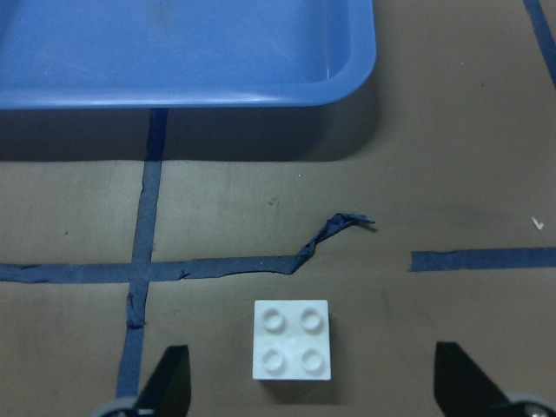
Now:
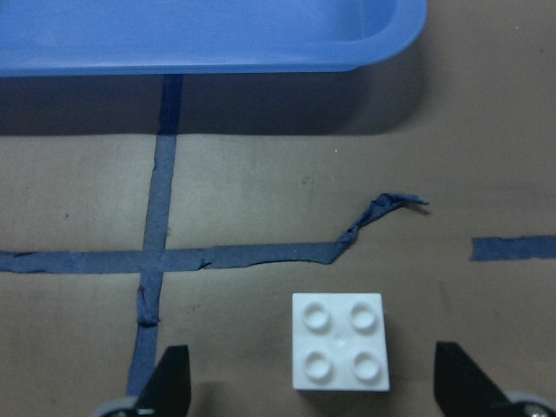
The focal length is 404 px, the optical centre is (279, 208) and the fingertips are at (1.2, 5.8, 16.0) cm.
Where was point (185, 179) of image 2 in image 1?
[169, 200]
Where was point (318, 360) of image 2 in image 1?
[274, 355]
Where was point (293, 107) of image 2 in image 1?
[263, 136]
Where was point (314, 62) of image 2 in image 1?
[280, 101]
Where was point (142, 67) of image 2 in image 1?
[132, 104]
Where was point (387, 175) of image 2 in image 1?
[342, 197]
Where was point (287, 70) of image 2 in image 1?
[256, 108]
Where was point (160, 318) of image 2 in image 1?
[146, 321]
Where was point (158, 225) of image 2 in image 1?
[145, 241]
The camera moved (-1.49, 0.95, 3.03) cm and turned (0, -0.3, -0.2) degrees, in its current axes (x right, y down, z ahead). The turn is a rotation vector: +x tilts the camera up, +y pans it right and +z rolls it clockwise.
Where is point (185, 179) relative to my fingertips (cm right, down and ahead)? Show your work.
Match in image 1: (169, 200)
Lens distortion: small
Without the rotation = (169, 200) rotated by (0, 0.3, 0.2) degrees = (171, 200)
Disparity in y = 200 - 179 = 21 px
Pixels from centre = 200 - 208 = -8 px
Depth = (focal length * move down - pixels from centre * move ahead) / disparity = (404 * 0.95 - (-8) * 3.03) / 21 = (383.8 - (-24.24)) / 21 = 408.04 / 21 = 19.4 cm
Right of the camera = (x - centre x) * depth / focal length = (185 - 279) * 19.4 / 404 = -4.5 cm
Down from the camera = (y - centre y) * depth / focal length = (179 - 208) * 19.4 / 404 = -1.4 cm
From the fingertips = (right, down, depth) - fingertips = (-4.5, -1.4, 19.4) - (1.2, 5.8, 16.0) = (-5.7, -7.2, 3.4) cm
Would closing now pinch that exact spot? no
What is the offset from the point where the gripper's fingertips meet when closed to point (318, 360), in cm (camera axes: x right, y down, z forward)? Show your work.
Match in image 1: (274, 355)
Lens distortion: small
Without the rotation = (274, 355) rotated by (0, 0.3, 0.2) degrees = (276, 355)
Disparity in x = 276 - 318 = -42 px
Pixels from centre = 276 - 279 = -3 px
Depth = (focal length * move right - pixels from centre * move ahead) / disparity = (404 * (-1.49) - (-3) * 3.03) / (-42) = (-601.96 - (-9.09)) / (-42) = -592.87 / (-42) = 14.1 cm
Right of the camera = (x - centre x) * depth / focal length = (318 - 279) * 14.1 / 404 = 1.4 cm
Down from the camera = (y - centre y) * depth / focal length = (360 - 208) * 14.1 / 404 = 5.3 cm
From the fingertips = (right, down, depth) - fingertips = (1.4, 5.3, 14.1) - (1.2, 5.8, 16.0) = (0.2, -0.5, -1.9) cm
Would closing now pinch that exact spot? yes
